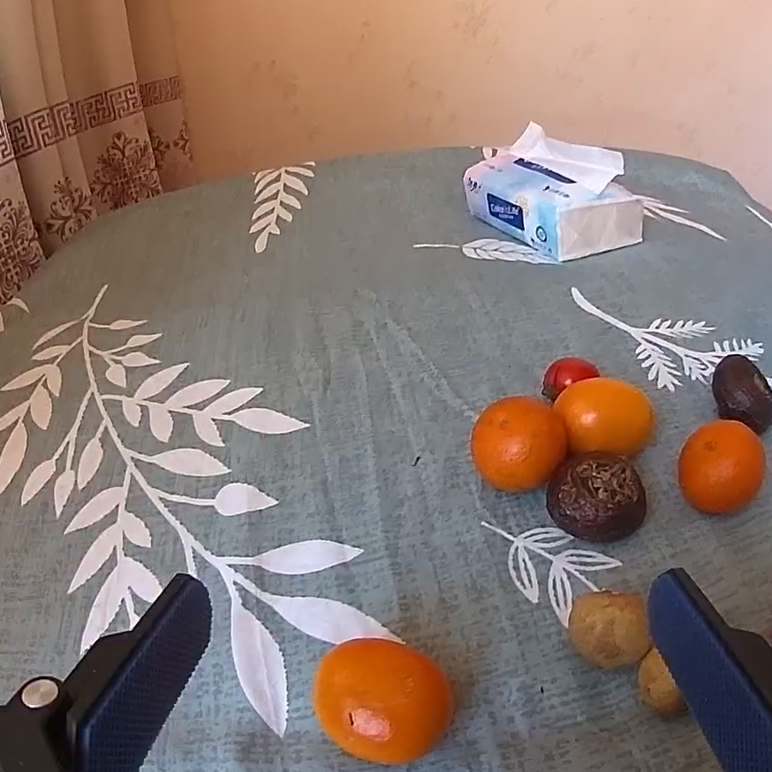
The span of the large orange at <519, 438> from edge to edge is 4cm.
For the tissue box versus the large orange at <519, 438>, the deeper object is the tissue box.
